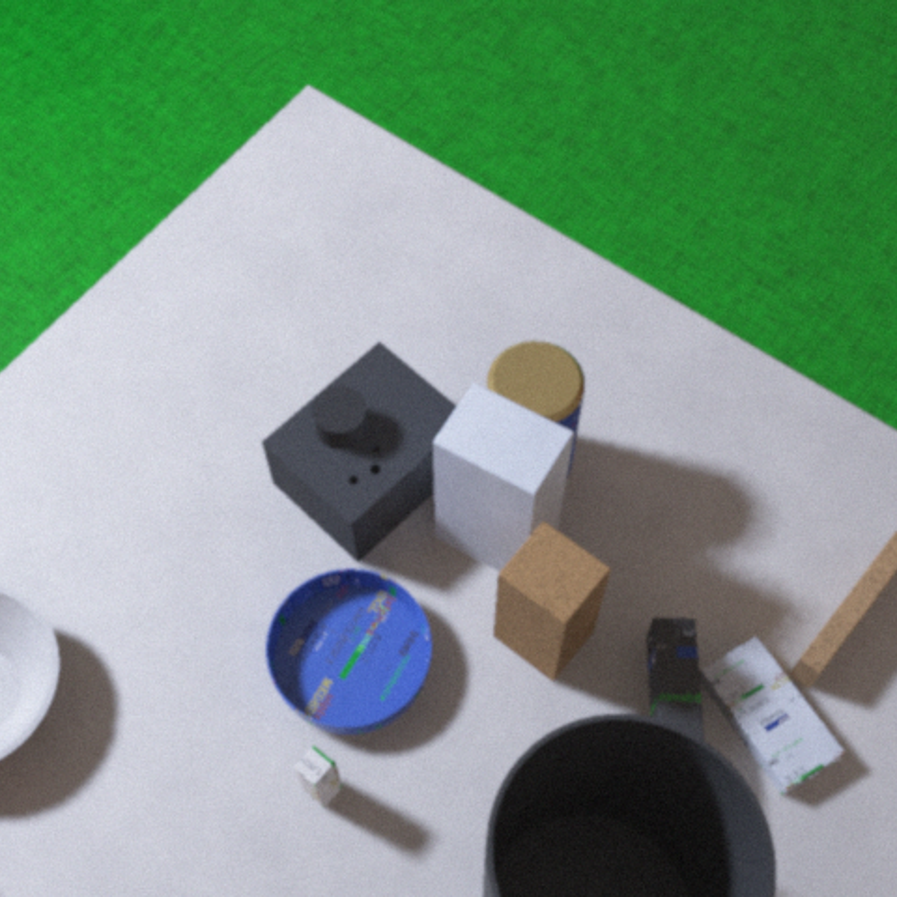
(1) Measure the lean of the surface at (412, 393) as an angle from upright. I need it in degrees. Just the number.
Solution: 90
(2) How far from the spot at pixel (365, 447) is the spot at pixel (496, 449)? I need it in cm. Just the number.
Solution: 13
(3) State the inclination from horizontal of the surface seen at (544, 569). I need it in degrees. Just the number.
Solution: 0
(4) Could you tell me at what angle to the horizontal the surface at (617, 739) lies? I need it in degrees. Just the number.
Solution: 90
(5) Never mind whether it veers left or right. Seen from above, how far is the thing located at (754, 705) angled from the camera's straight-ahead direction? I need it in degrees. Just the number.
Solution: 31
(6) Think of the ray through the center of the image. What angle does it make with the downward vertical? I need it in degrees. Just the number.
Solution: 28
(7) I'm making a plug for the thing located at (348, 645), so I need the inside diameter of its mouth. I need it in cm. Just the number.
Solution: 11
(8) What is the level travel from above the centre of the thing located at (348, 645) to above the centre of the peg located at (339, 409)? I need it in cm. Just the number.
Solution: 15
